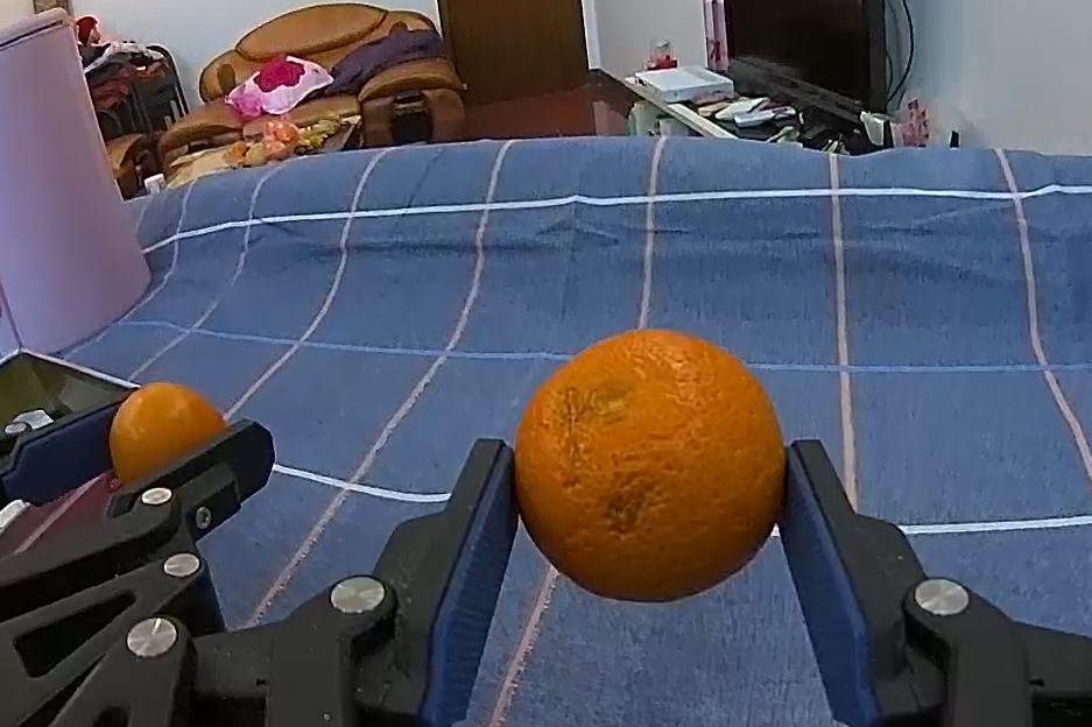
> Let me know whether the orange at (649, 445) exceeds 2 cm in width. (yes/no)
yes
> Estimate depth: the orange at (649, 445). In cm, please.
That's 10.2 cm.
